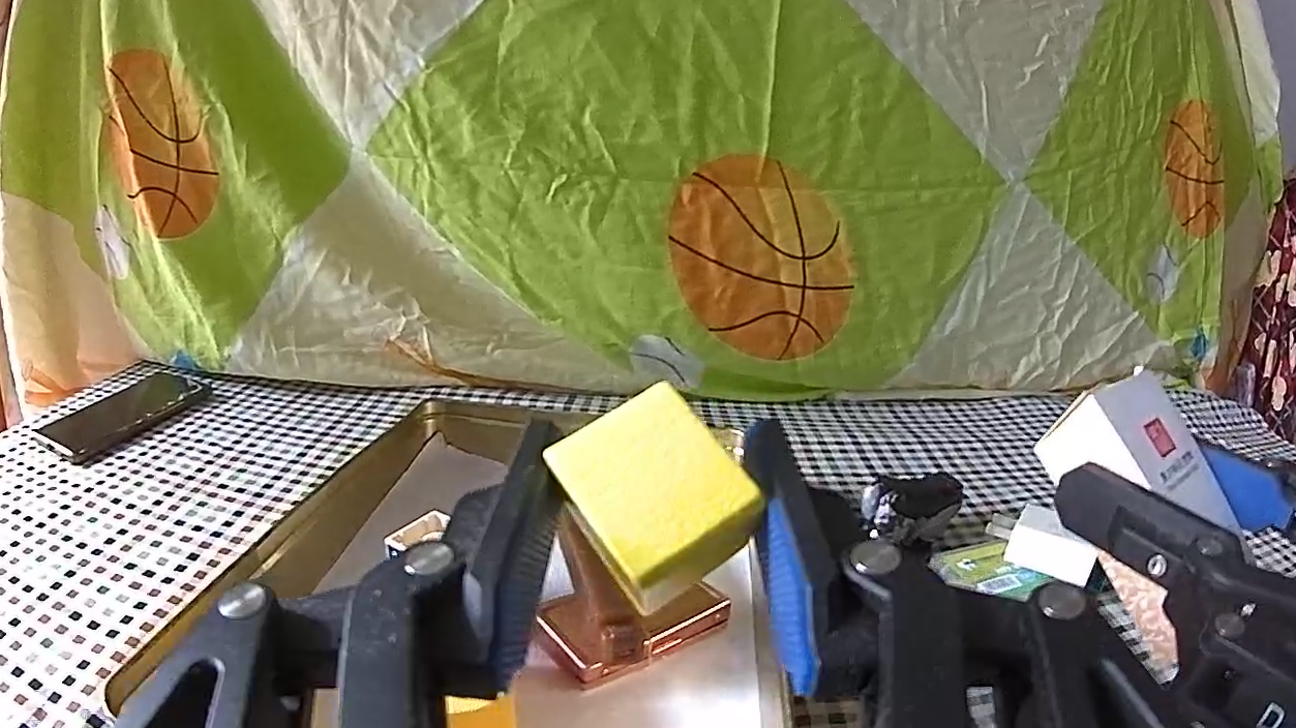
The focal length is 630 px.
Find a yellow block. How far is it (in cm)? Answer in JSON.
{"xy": [654, 492], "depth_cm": 9.3}
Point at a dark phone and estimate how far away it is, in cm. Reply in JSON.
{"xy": [121, 415], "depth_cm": 34.1}
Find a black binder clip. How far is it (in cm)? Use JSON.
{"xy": [912, 503], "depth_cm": 29.1}
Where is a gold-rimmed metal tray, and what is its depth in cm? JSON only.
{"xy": [328, 503], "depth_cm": 25.2}
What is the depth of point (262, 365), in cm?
44.8
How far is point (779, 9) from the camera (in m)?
0.45
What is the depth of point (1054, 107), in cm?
49.0
